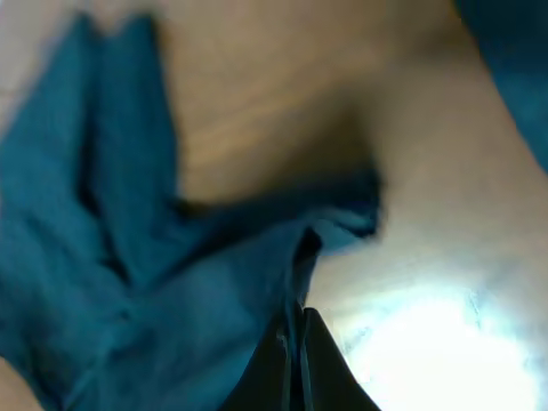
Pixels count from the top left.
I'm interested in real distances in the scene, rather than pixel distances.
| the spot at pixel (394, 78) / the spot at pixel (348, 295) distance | 18 cm |
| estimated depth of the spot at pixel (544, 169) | 24 cm |
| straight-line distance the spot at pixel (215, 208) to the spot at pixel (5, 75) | 36 cm |
